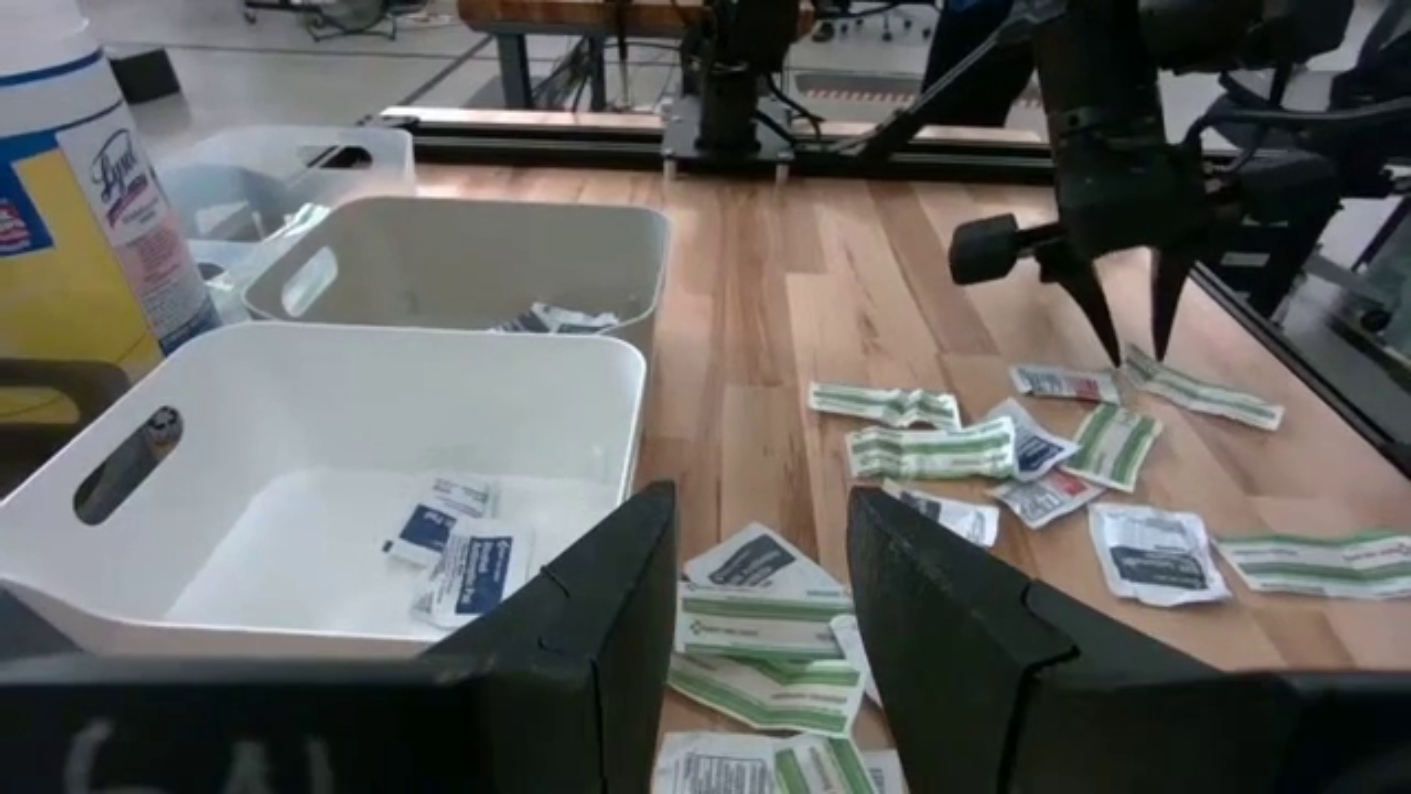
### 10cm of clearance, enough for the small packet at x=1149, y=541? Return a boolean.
true

